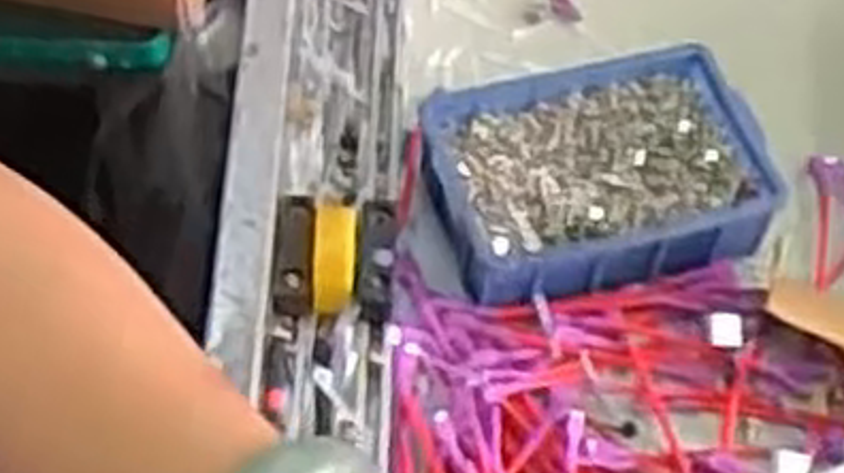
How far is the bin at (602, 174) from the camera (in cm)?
73.2
